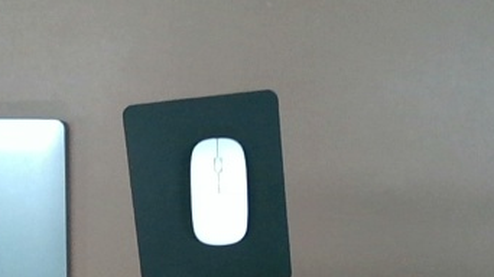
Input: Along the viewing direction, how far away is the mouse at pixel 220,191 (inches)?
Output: roughly 22.9 inches
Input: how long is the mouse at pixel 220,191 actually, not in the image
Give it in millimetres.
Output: roughly 113 millimetres
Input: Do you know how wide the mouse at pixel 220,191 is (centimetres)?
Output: roughly 5.9 centimetres
